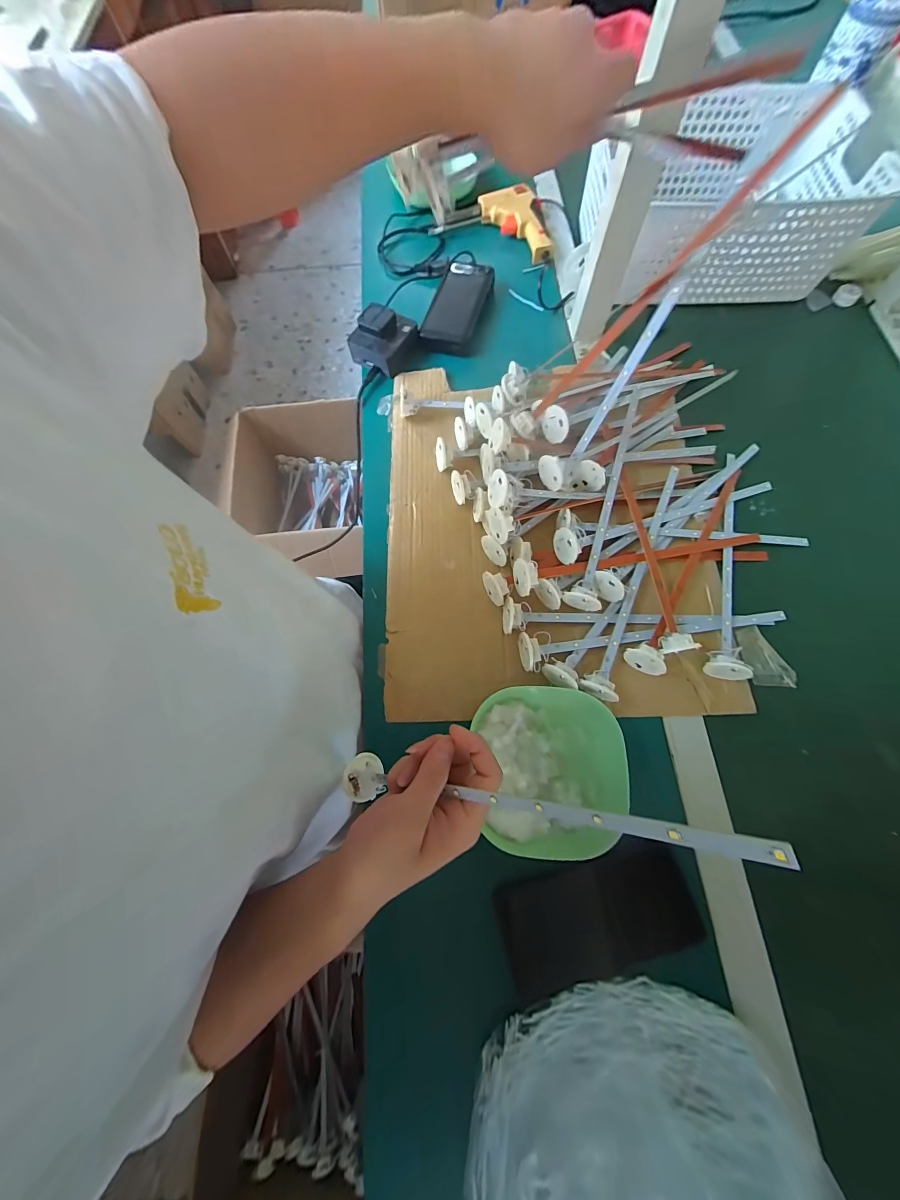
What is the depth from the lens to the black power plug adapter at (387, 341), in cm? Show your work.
Edge pixels: (357, 318), (419, 349)
Physical span across the line of sight ≈ 9.3 cm
Apparent span = √((419 - 357)² + (349 - 318)²) = 69 px
Focal length ≈ 380 px
Distance from the camera = focal length · physical span / apparent span = 380 · 9.3 / 69 = 51.2 cm
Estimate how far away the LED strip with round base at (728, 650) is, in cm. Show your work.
Edge pixels: (727, 501), (746, 681)
Physical span across the line of sight ≈ 19.4 cm
Apparent span = √((746 - 727)² + (681 - 501)²) = 181 px
Distance from the camera = focal length · physical span / apparent span = 380 · 19.4 / 181 = 40.7 cm
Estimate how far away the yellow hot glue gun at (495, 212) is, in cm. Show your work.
Edge pixels: (438, 226), (546, 261)
Physical span across the line of sight ≈ 18.1 cm
Apparent span = √((546 - 438)² + (261 - 226)²) = 114 px
Distance from the camera = focal length · physical span / apparent span = 380 · 18.1 / 114 = 60.3 cm
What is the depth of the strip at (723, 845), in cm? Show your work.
Edge pixels: (344, 775), (792, 845)
Physical span across the line of sight ≈ 28.0 cm
Apparent span = √((792 - 344)² + (845 - 775)²) = 453 px
Distance from the camera = focal length · physical span / apparent span = 380 · 28.0 / 453 = 23.5 cm
